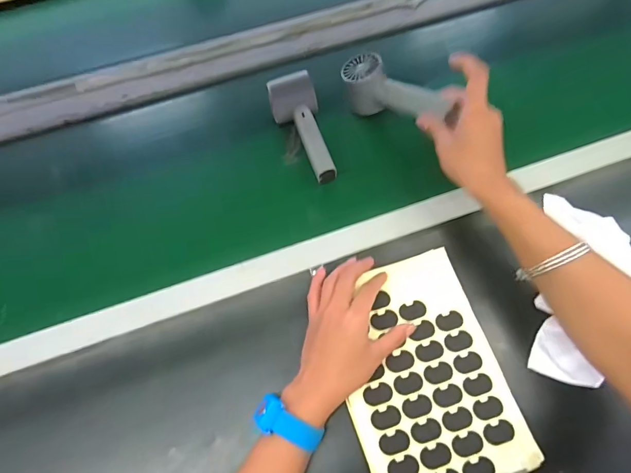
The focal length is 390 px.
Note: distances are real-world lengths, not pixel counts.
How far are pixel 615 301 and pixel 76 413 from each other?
1.641 ft

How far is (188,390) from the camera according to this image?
0.390m

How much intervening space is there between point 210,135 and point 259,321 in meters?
0.409

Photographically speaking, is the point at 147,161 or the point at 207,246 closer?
the point at 147,161

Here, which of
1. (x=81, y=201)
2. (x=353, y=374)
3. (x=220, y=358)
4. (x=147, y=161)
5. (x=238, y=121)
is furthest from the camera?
(x=238, y=121)

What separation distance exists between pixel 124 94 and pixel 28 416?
1.443 ft

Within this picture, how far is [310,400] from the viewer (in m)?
0.347

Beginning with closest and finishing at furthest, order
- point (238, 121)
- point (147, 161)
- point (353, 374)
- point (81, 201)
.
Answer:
1. point (353, 374)
2. point (81, 201)
3. point (147, 161)
4. point (238, 121)

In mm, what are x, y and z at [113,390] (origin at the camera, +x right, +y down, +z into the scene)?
(-203, 155, 394)

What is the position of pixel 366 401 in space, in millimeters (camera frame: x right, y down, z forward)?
(50, 161, 383)

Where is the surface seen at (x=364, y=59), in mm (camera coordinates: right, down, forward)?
(63, -226, 502)

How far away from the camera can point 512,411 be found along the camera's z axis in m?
0.377

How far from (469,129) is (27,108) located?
0.600m

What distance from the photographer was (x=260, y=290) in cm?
43.2

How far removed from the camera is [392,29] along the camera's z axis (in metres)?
0.630

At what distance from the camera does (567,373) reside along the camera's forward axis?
1.280ft

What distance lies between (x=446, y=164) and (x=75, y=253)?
0.519 m

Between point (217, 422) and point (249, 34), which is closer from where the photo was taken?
point (217, 422)

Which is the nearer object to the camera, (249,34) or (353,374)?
(353,374)

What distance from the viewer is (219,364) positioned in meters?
0.402

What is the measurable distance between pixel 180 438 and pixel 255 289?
0.159 metres

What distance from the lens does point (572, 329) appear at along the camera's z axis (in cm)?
35.5

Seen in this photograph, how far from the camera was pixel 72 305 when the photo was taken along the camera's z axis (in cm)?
56.6
